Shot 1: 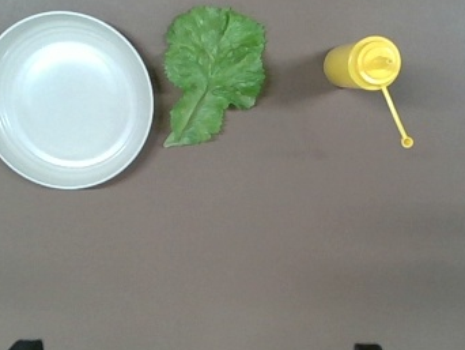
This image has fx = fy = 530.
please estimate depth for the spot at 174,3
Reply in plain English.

Relative to the camera, the spot at 174,3 sits at a depth of 23.4 inches.

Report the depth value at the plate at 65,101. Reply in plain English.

The range from the camera to the plate at 65,101 is 24.0 inches.

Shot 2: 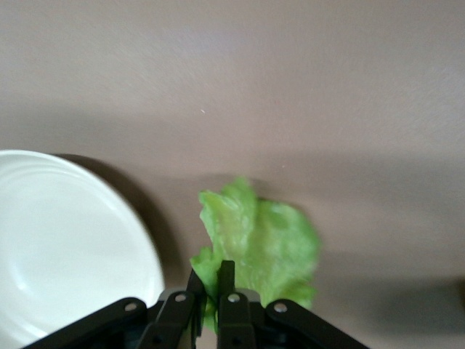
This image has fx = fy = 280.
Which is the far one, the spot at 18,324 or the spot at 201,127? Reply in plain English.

Of the spot at 18,324 and the spot at 201,127, the camera is farther from the spot at 18,324.

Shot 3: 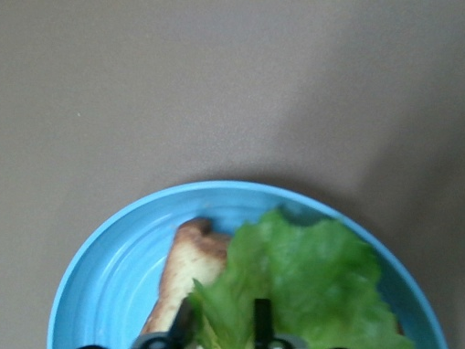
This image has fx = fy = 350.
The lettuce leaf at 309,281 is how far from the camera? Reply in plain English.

By my estimate, the lettuce leaf at 309,281 is 5.4 inches from the camera.

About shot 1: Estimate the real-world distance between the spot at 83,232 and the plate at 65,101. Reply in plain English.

The vector from the spot at 83,232 to the plate at 65,101 has a length of 6.3 inches.

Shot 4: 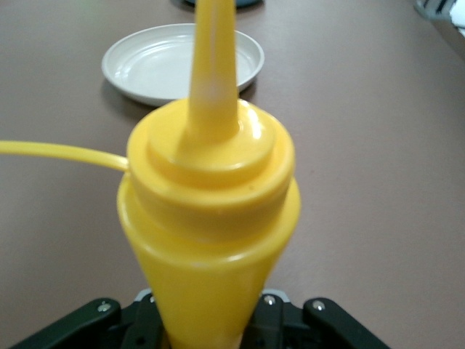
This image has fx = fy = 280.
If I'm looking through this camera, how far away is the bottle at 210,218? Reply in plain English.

In this image, the depth of the bottle at 210,218 is roughly 2.8 inches.

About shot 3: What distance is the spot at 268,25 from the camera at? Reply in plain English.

The camera is separated from the spot at 268,25 by 7.2 inches.

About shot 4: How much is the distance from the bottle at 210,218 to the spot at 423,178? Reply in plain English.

The bottle at 210,218 and the spot at 423,178 sit about 10.2 inches from each other.

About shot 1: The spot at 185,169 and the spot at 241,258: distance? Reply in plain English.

The distance separating the spot at 185,169 and the spot at 241,258 is roughly 5.0 inches.

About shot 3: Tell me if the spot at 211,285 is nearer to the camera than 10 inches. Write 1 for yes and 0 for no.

1

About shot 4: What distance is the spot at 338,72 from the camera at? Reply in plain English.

The photo places the spot at 338,72 at a depth of 15.1 inches.

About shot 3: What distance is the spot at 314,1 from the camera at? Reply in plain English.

The spot at 314,1 lies at roughly 6.9 inches from the camera.

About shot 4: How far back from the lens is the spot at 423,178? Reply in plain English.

Along the camera's viewing axis, the spot at 423,178 is 10.1 inches out.

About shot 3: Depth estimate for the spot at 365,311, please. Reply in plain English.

The range from the camera to the spot at 365,311 is 5.3 inches.

